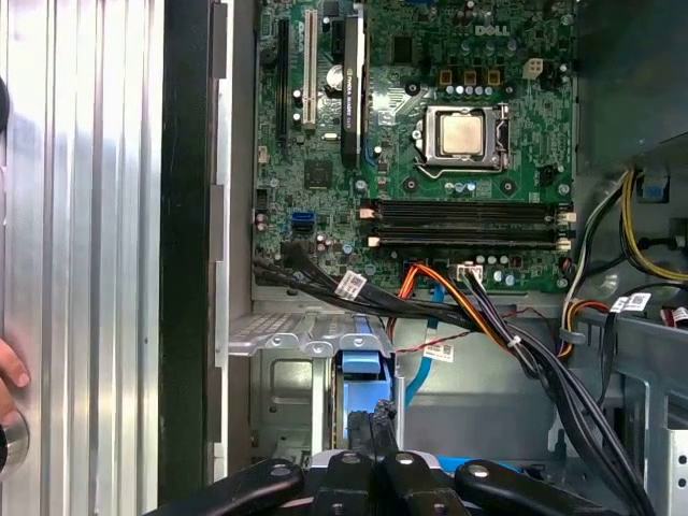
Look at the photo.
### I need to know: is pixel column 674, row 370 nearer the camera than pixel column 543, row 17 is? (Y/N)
Y.

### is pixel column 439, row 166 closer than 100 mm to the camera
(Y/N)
N.

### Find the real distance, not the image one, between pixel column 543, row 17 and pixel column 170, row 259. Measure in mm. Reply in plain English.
Just about 331 mm.

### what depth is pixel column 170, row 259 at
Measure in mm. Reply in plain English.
About 171 mm from the camera.

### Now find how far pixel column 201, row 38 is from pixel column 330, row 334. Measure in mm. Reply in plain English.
Just about 140 mm.

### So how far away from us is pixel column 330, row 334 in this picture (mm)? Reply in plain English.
I'd estimate 207 mm.

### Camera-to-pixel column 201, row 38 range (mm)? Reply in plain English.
Roughly 170 mm.

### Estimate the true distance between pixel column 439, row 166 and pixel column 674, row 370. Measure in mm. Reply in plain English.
Best guess: 194 mm.

